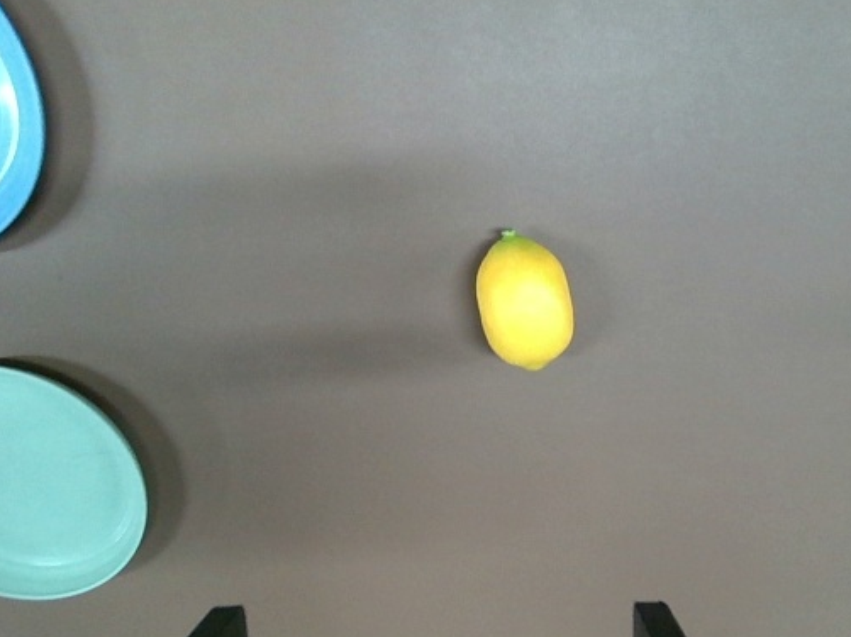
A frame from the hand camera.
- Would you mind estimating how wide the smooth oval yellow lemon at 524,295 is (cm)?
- Around 5.6 cm across.
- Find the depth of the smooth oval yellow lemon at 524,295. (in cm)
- The smooth oval yellow lemon at 524,295 sits about 40.0 cm away.
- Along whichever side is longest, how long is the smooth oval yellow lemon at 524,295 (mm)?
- My estimate is 89 mm.
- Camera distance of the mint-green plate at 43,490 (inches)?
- 19.6 in.
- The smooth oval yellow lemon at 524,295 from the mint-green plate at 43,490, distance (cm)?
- Around 40.1 cm.
